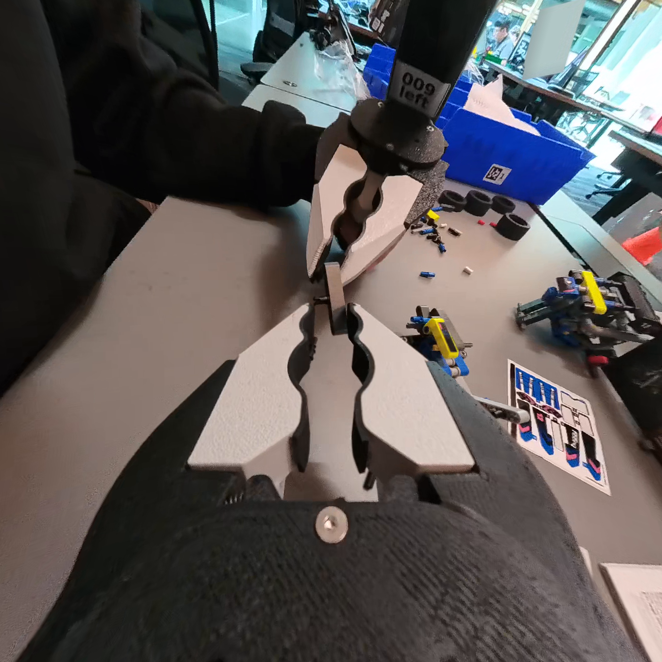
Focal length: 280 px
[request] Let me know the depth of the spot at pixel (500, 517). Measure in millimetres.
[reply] 54 millimetres
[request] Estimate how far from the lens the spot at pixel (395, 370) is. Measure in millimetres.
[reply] 90 millimetres
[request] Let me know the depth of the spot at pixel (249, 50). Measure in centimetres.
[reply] 333.4 centimetres
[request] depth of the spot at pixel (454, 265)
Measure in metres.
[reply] 0.343 metres
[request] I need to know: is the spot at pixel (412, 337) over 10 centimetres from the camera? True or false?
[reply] true
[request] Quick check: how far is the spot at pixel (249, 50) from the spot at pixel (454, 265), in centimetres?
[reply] 458.2 centimetres
